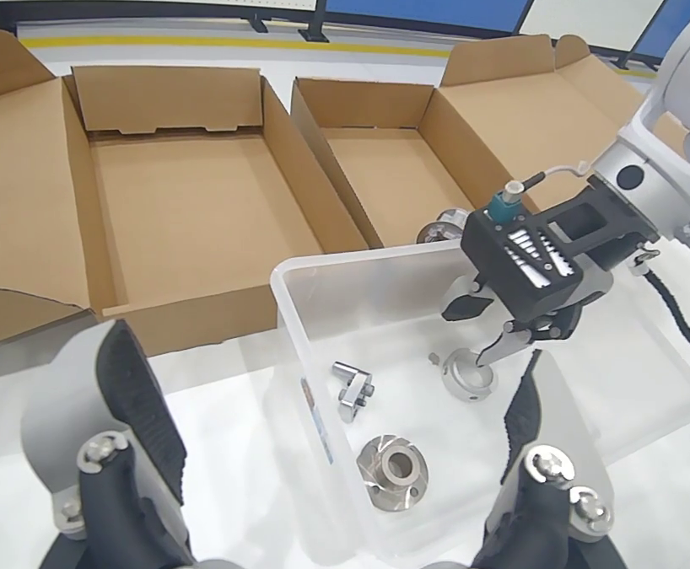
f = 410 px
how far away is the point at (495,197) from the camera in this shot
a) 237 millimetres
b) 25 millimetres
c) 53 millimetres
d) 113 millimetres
a

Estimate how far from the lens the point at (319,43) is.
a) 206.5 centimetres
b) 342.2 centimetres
a

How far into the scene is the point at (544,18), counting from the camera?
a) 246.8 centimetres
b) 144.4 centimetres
a

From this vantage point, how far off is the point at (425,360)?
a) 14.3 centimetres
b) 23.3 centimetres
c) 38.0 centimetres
c

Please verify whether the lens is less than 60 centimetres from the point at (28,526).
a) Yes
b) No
a

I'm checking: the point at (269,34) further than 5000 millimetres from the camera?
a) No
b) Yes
a

